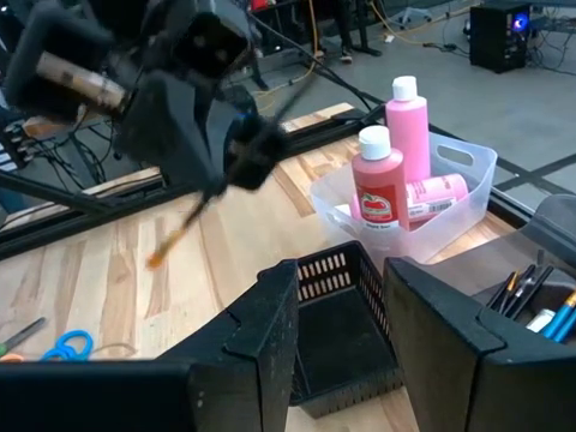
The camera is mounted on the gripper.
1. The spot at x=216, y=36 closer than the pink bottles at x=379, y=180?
yes
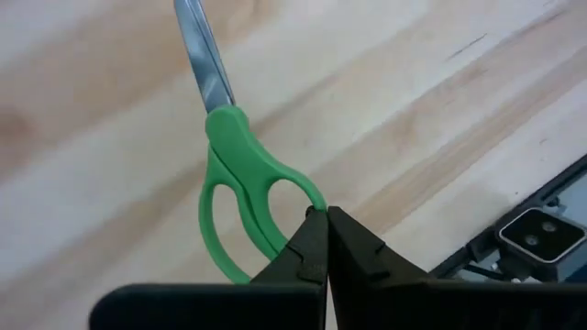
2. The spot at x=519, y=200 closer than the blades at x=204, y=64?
no
